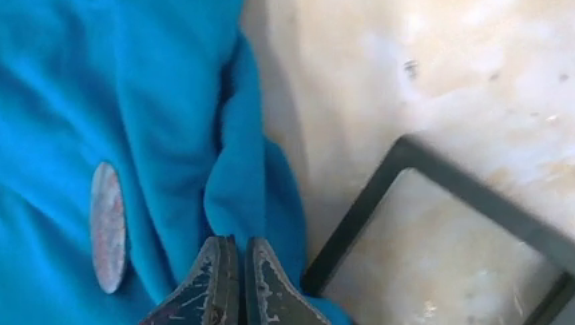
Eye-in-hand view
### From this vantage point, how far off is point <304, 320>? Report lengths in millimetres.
Point <304, 320> sits about 90 mm away.

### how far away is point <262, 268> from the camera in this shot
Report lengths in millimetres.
The camera is 115 mm from point <262, 268>.

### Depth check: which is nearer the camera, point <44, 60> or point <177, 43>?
The nearer one is point <177, 43>.

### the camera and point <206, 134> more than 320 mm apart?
nope

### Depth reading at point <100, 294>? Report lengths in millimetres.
Its depth is about 222 mm.

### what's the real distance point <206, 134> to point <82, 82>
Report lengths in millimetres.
They're about 63 mm apart.

